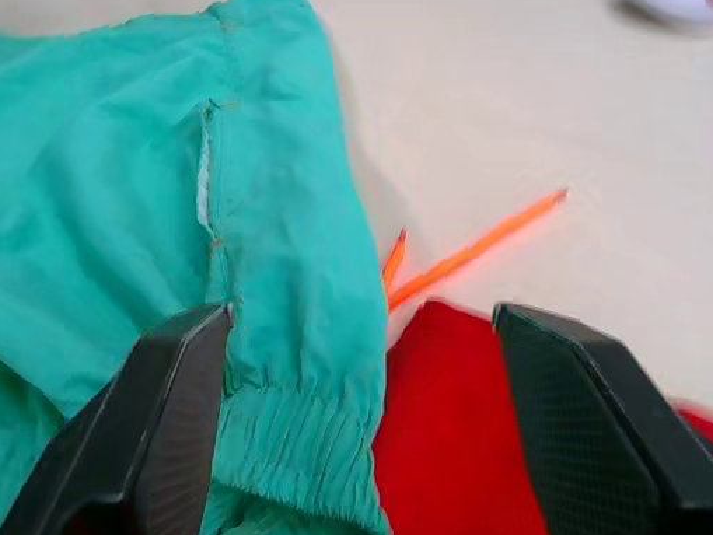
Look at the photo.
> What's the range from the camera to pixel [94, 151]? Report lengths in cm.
23.0 cm
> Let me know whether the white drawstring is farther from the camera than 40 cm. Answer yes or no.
I can't answer that: there isn't a white drawstring in the photo.
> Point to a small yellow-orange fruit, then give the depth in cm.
There isn't a small yellow-orange fruit in this view.
